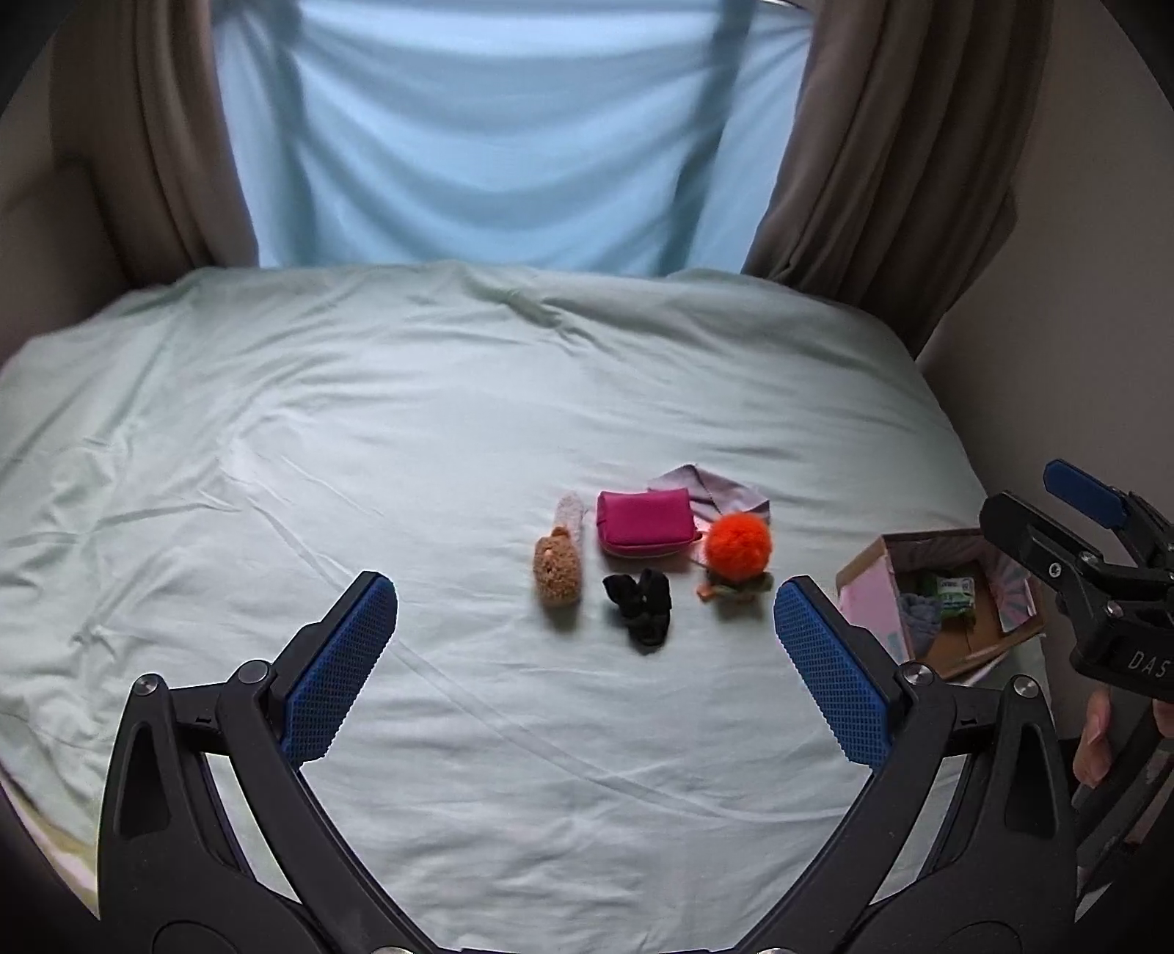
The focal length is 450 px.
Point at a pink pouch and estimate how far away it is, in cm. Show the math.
Position in the image: (637, 525)
Opposite edges: (596, 525), (692, 521)
Span in pixels = sqrt((692 - 596)^2 + (525 - 521)^2) = 96 px
Actual span: about 9.6 cm
Distance = focal length * actual span / span in pixels = 450 * 9.6 / 96 = 45.0 cm
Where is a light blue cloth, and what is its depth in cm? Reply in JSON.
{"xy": [617, 137], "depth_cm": 72.0}
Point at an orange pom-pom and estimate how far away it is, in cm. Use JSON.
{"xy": [739, 538], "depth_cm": 40.6}
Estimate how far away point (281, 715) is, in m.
0.058
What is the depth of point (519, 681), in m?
0.354
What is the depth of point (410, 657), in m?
0.346
